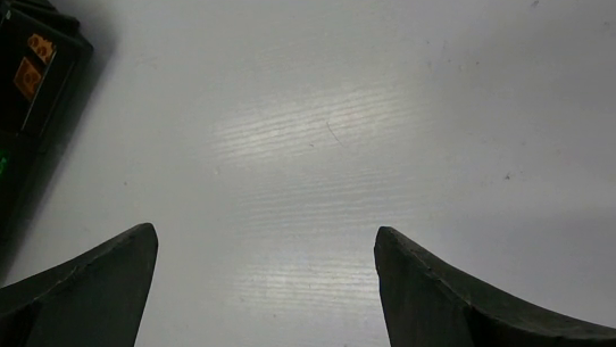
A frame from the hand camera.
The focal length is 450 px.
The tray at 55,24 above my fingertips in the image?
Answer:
yes
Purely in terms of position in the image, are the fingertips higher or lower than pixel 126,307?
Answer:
higher
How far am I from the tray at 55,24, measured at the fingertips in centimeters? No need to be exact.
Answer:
36
